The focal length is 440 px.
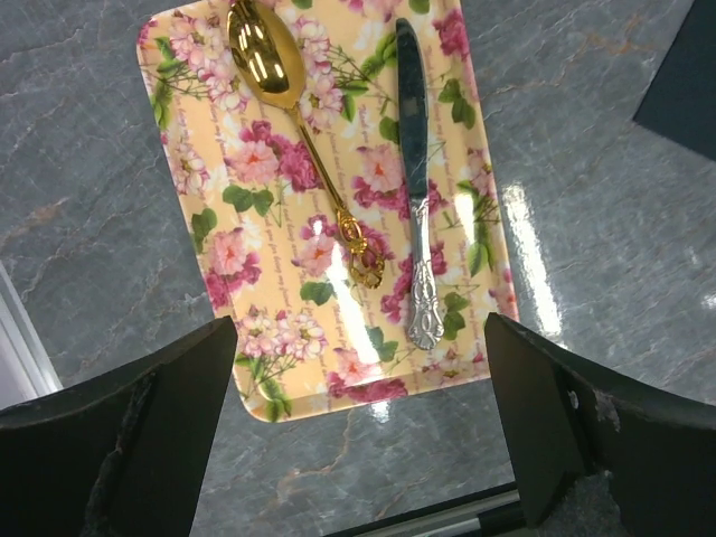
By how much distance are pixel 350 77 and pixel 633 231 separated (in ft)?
0.764

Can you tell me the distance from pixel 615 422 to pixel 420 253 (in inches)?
9.63

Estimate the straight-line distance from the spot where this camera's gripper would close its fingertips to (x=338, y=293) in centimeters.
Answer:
17.8

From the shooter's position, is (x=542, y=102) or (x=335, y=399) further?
(x=335, y=399)

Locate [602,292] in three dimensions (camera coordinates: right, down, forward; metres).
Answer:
(0.180, 0.017, 0.329)

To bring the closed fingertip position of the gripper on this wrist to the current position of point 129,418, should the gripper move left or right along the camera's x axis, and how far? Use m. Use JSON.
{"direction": "left", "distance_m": 0.043}

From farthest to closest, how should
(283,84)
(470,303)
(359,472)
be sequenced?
(359,472)
(470,303)
(283,84)

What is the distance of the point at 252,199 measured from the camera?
31.5cm

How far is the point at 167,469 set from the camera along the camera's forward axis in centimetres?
9.8

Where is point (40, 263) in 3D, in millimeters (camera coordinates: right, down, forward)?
(-246, -5, 329)

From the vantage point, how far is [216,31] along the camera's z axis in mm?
295

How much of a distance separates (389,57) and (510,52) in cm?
8.4

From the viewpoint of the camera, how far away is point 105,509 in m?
0.076

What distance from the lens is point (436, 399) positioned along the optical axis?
34.5 cm

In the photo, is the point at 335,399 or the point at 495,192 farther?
the point at 335,399

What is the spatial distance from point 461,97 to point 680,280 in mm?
214

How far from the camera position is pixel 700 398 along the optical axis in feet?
1.126

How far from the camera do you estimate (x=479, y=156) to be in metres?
0.300

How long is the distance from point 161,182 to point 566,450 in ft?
1.026

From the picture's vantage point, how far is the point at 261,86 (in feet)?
0.920

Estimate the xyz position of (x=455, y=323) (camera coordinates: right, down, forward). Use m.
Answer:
(0.069, 0.040, 0.331)

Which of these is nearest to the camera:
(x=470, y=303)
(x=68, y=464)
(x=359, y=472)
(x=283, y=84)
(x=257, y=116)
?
(x=68, y=464)

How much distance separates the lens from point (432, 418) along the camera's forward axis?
348 mm

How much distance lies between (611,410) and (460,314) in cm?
25.5

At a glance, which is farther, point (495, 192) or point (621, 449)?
point (495, 192)

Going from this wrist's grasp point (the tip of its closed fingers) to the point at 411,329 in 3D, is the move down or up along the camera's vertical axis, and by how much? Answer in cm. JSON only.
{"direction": "down", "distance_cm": 2.6}

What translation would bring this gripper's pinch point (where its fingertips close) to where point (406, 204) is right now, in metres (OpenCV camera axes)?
(0.032, -0.066, 0.165)
